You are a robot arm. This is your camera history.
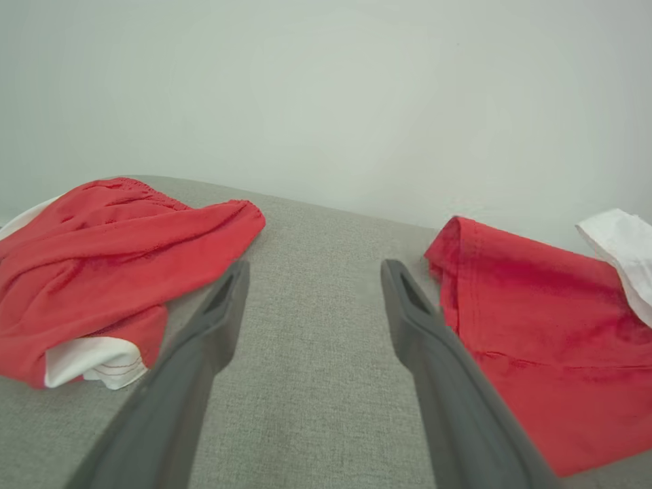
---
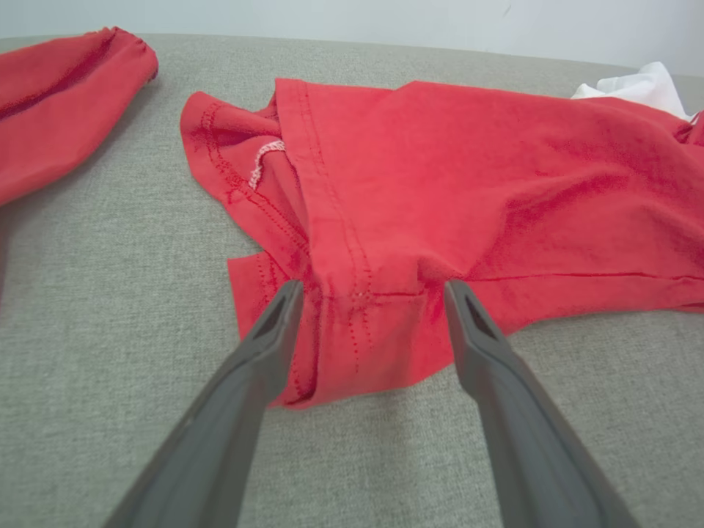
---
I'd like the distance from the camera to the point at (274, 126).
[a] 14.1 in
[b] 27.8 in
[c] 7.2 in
[c]
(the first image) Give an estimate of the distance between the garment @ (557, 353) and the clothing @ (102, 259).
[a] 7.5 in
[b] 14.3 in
[b]
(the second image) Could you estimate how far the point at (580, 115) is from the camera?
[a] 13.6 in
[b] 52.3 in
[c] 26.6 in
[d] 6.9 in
[d]
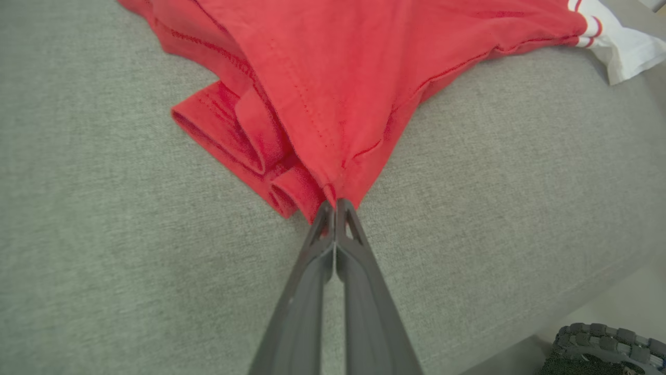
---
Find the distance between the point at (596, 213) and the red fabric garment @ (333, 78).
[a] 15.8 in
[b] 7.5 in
[b]
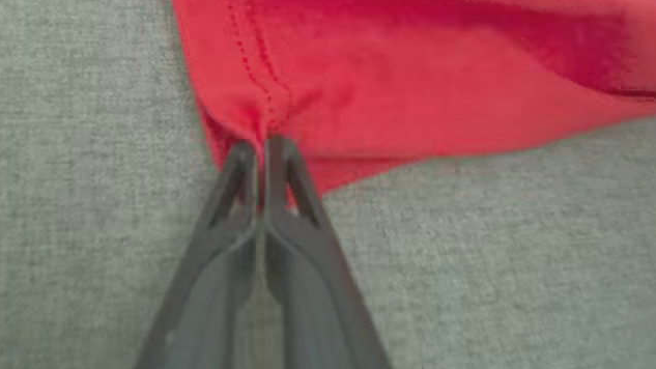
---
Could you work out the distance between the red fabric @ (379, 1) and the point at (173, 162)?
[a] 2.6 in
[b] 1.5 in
[a]
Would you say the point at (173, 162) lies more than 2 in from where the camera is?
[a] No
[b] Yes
[b]
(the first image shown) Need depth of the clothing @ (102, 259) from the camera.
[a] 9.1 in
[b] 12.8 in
[a]
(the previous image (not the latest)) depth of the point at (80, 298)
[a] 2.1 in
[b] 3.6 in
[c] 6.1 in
[b]
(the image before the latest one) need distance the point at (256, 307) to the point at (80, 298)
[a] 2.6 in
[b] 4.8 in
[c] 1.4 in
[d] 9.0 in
[a]
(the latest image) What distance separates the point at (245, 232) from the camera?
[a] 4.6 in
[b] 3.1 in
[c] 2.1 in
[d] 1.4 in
[b]
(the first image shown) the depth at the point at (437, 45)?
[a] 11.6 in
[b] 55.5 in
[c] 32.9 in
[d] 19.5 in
[d]
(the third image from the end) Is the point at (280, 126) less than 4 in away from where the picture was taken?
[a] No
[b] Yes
[a]
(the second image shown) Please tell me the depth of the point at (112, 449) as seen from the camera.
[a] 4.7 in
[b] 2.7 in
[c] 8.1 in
[a]
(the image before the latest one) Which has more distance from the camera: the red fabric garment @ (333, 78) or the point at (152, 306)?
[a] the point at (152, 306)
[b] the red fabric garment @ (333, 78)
[b]
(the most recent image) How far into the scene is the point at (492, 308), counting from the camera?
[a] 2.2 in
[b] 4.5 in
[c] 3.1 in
[b]
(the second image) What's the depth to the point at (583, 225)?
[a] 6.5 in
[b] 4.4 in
[a]
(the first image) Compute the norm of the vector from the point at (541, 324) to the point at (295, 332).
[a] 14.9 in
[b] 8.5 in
[b]
